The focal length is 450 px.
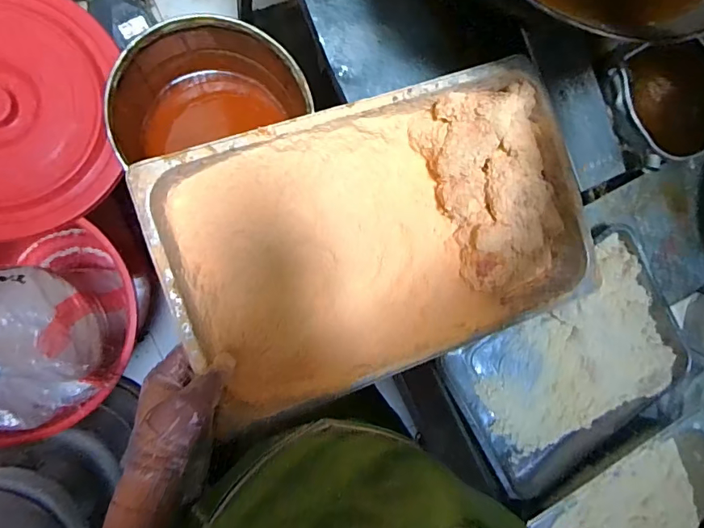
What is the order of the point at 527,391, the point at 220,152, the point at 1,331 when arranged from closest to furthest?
the point at 220,152 → the point at 527,391 → the point at 1,331

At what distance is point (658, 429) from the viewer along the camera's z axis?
72.3 centimetres

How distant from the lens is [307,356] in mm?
622

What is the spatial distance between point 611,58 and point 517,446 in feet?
2.000

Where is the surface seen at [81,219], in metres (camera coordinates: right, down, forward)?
(-0.575, -0.096, 0.958)

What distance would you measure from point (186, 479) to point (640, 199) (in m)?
0.801

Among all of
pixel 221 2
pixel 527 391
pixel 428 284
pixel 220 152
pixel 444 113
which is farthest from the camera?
pixel 221 2

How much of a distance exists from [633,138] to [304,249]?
1.738 feet

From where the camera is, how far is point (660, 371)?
2.521 feet

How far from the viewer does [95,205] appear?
0.959m

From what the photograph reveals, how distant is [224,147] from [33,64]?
69.2 centimetres

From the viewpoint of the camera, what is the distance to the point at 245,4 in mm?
1141

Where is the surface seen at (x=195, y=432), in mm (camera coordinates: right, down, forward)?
(-158, 170, 464)

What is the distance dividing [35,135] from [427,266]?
85.5cm

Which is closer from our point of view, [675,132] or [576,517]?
[576,517]

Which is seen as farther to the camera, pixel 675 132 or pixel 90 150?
pixel 90 150

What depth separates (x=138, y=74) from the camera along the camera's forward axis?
29.12 inches

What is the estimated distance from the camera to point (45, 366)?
860 millimetres

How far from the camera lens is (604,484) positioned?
65.6 cm

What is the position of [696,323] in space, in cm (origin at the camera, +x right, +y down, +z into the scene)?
(57.9, 9.9, 76.9)

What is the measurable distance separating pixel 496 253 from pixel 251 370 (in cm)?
37.2

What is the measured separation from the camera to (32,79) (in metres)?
0.914

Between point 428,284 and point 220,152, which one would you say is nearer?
point 220,152
